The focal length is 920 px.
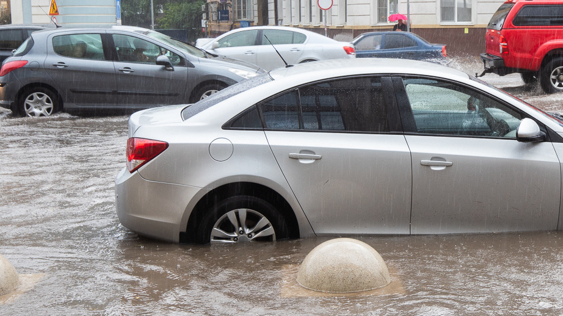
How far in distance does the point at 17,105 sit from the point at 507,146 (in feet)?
36.8

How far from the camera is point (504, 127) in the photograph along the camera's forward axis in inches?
253

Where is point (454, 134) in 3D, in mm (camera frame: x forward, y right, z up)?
(6393, 1217, 165)

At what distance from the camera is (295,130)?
253 inches

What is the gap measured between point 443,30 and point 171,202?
2779cm

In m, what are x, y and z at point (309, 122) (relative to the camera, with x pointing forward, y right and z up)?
(6.44, 0.20, 0.25)

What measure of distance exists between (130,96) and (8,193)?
6.17m

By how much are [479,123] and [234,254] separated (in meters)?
1.94

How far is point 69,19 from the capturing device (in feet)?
117

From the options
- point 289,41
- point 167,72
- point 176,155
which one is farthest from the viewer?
point 289,41

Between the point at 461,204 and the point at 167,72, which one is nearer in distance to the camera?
the point at 461,204

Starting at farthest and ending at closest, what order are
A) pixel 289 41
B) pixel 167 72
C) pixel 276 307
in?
pixel 289 41
pixel 167 72
pixel 276 307

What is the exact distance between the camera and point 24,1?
1410 inches

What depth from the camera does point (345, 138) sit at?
635 centimetres

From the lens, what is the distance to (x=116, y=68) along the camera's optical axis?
15.6 m

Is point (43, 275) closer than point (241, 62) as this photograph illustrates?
Yes

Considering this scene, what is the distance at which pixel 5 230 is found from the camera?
26.2 feet

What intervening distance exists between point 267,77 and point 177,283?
5.72 ft

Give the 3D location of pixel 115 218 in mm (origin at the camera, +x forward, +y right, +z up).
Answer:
(8197, -1429, -526)

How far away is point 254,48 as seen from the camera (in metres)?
20.5

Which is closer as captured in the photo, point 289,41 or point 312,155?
point 312,155

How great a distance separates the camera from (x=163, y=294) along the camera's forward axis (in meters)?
5.83

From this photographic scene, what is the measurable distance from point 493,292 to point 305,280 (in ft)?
3.80
